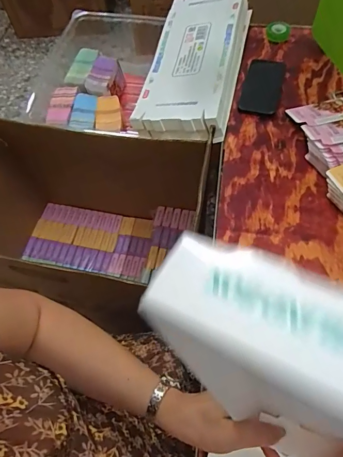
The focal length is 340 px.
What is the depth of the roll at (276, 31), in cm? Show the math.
Edges: (265, 32), (290, 32)
True size across the line of sight ≈ 5.9 cm
Apparent size = 290 - 265 = 25 px
Distance = focal length × true size / apparent size = 340 × 5.9 / 25 = 80.2 cm
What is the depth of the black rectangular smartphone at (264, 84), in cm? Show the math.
Edges: (266, 60), (256, 114)
True size across the line of sight ≈ 11.9 cm
Apparent size = √((266 - 256)² + (114 - 60)²) = 55 px
Distance = focal length × true size / apparent size = 340 × 11.9 / 55 = 73.6 cm
